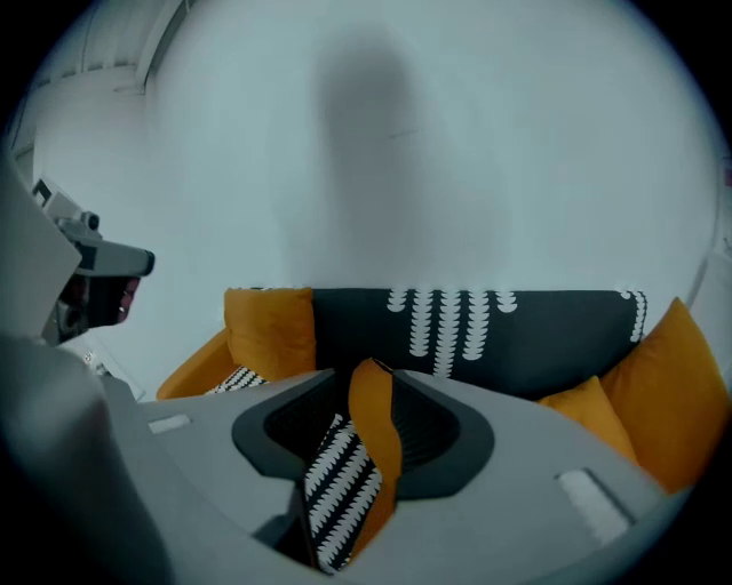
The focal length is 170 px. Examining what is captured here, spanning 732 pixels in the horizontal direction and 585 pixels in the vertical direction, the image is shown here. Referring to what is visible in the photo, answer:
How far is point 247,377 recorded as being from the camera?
0.616 meters

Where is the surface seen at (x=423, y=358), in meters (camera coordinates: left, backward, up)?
(-0.154, -0.414, -0.180)

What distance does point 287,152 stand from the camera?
0.376 m

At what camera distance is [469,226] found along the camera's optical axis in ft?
1.040

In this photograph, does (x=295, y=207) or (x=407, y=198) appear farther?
(x=295, y=207)

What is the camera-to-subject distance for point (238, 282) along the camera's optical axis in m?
0.803

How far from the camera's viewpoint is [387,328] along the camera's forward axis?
0.441m

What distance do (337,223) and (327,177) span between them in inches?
4.69

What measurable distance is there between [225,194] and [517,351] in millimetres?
1090

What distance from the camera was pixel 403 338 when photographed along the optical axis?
0.427 metres

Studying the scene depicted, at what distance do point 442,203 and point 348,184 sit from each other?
0.218m

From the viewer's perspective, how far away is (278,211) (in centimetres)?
48.7

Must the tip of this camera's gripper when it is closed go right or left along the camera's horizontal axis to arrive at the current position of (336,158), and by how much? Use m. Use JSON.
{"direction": "left", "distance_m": 0.058}

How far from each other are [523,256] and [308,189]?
546 mm

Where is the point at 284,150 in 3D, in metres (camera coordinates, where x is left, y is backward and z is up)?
(0.222, -0.375, 0.384)

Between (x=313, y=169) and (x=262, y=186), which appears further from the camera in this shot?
(x=262, y=186)

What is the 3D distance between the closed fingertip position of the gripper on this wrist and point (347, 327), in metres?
0.397

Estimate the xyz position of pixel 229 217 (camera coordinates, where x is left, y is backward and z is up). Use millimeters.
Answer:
(580, -599, 306)

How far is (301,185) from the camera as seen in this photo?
0.415 m

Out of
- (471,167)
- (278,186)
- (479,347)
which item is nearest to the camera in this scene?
(471,167)

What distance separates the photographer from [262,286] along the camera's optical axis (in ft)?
2.333

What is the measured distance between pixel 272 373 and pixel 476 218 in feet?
2.280

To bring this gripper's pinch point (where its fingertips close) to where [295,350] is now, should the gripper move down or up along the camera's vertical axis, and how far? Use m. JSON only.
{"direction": "down", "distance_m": 0.125}

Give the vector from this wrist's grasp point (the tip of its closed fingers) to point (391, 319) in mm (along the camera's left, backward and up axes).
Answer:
(-77, -324, -26)

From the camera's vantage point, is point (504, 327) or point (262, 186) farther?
point (262, 186)

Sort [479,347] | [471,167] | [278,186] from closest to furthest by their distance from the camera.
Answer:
1. [471,167]
2. [479,347]
3. [278,186]

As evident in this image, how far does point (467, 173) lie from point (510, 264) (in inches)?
8.51
